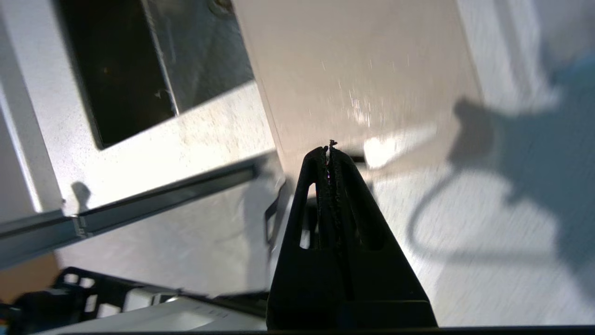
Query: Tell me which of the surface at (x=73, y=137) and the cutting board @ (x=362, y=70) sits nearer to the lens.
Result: cutting board @ (x=362, y=70)
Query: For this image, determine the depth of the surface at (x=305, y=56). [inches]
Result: 14.8
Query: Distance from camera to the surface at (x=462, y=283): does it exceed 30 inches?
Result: nope
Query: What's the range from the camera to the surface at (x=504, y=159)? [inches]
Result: 12.0
